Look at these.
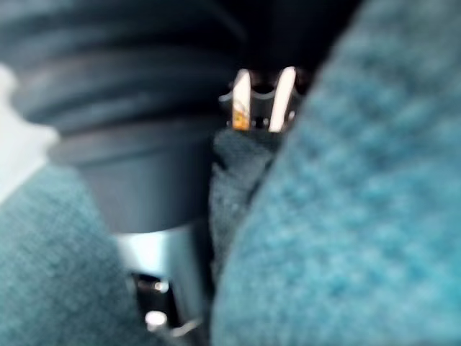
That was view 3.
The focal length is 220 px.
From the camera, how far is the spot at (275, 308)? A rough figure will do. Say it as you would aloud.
five centimetres
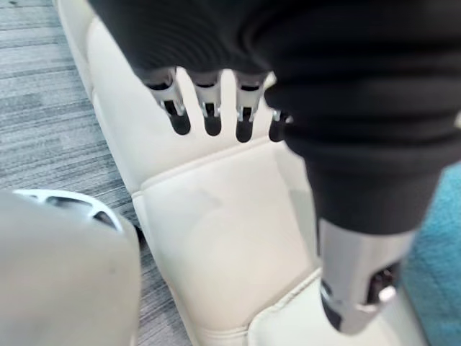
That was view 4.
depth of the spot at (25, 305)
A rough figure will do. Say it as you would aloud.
sixteen centimetres
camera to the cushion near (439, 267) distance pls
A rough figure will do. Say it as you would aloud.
twenty-five centimetres
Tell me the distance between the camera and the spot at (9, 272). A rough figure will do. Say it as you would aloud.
fifteen centimetres
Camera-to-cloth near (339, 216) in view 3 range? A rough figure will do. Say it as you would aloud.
four centimetres
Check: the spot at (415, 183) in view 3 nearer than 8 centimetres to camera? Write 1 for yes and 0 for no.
1
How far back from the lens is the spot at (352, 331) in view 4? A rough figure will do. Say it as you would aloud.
seven centimetres
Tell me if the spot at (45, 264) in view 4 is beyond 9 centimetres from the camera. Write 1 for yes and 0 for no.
1
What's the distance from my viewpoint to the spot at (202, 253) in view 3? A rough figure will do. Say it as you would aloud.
six centimetres
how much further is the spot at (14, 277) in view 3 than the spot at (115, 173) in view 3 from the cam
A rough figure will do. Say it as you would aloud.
two centimetres
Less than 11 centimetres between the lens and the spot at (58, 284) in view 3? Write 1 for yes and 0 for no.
1
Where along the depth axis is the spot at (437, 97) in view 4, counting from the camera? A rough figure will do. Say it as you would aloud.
four centimetres
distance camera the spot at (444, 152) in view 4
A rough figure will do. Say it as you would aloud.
four centimetres
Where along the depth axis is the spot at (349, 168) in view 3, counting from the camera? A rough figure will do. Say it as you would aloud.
four centimetres
